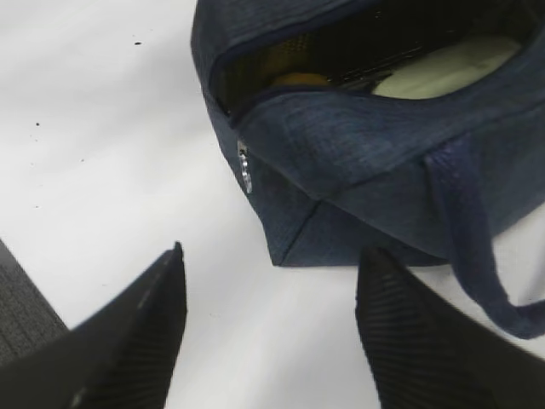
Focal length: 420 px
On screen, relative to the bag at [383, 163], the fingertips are lower.
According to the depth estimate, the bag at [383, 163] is 14.0cm from the camera.
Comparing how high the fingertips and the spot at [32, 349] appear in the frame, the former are higher.
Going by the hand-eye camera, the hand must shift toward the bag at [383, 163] up.
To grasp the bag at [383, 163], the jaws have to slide right.
